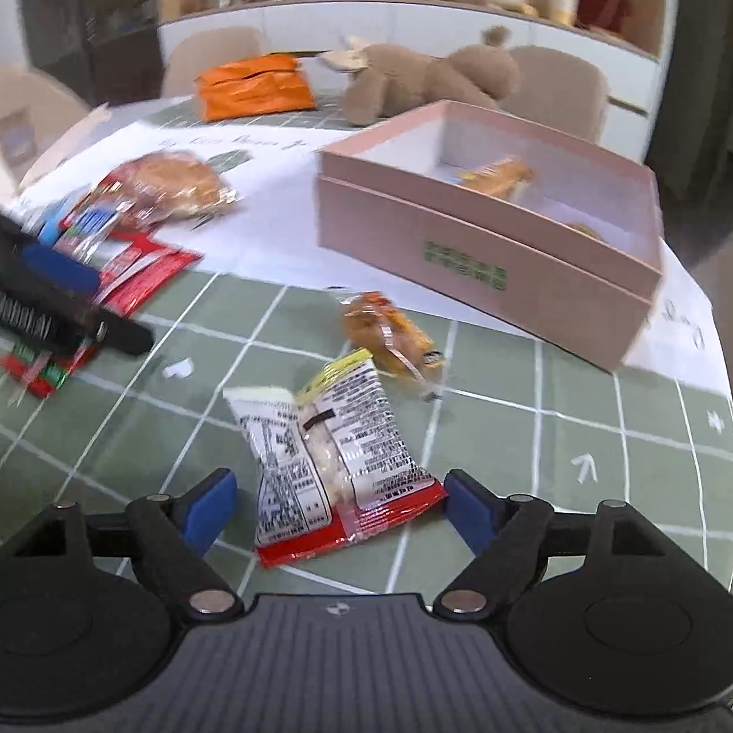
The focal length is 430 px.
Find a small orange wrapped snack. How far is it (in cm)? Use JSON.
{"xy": [388, 333], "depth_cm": 19.0}
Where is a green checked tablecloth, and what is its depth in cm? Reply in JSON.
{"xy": [47, 436], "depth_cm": 17.8}
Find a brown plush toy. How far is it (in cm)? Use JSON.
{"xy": [431, 75], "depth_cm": 42.1}
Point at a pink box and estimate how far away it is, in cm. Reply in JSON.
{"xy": [482, 241], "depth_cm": 19.9}
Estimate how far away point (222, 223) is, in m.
0.299
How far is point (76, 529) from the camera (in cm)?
7.0
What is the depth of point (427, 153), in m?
0.341
